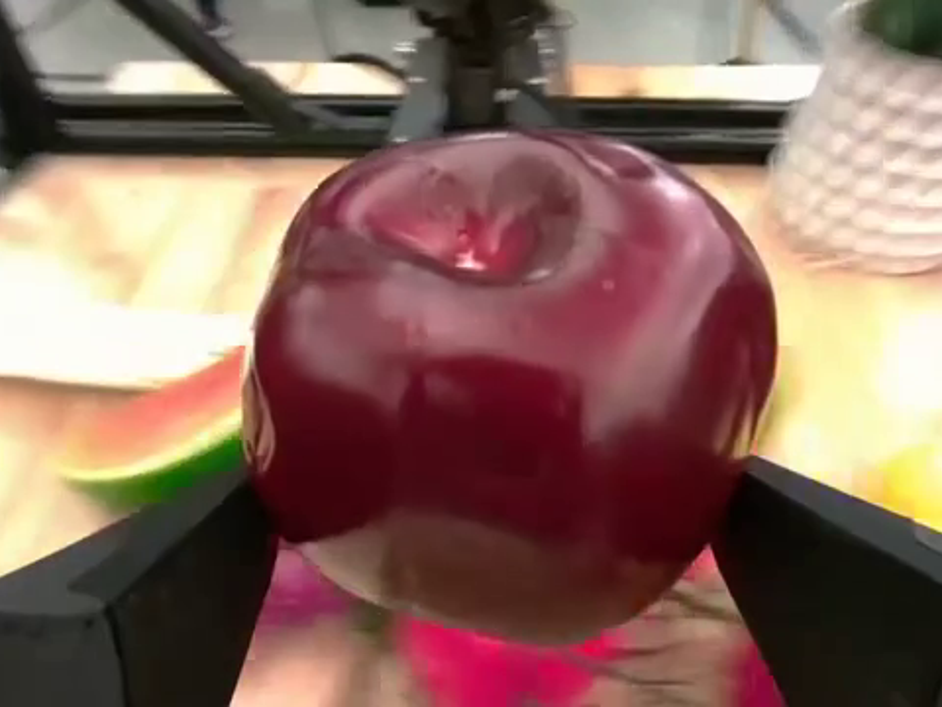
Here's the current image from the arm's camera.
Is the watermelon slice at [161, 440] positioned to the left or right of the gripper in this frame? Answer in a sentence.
I'd say left.
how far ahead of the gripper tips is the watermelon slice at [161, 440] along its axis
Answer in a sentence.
That'd be 148 millimetres.
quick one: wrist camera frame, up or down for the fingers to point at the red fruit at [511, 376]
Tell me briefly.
Up, in the camera frame.
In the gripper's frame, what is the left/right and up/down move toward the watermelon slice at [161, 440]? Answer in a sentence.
Move the gripper 130 millimetres to the left and 74 millimetres down.
